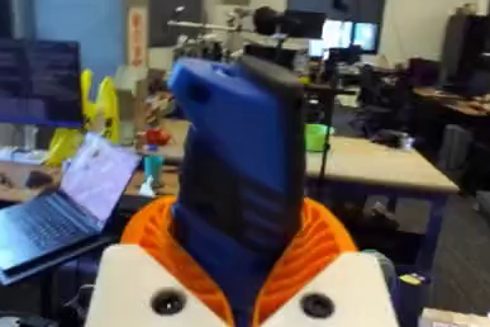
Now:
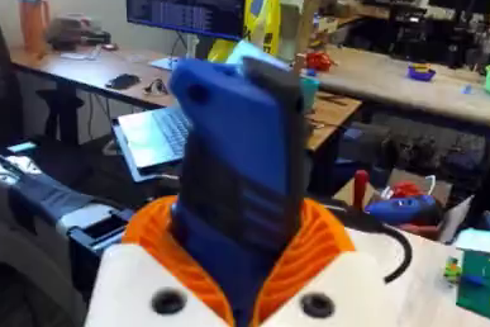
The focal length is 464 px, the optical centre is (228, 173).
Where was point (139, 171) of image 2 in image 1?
[6, 274]
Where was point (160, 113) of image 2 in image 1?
[16, 210]
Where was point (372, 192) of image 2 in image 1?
hidden
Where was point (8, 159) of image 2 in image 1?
out of view
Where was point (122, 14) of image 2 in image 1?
out of view
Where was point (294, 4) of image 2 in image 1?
[126, 88]
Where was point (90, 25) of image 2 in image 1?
out of view
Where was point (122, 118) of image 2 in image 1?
out of view
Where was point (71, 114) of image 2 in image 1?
out of view
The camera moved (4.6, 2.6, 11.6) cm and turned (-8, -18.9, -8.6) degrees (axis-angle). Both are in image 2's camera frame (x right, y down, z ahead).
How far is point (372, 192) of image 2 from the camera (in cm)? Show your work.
Same point in image 1: hidden, so can't triangulate
Estimated depth ≈ 115.5 cm
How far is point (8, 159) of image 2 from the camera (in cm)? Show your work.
Same point in image 1: out of view, so can't triangulate
Estimated depth ≈ 51.3 cm
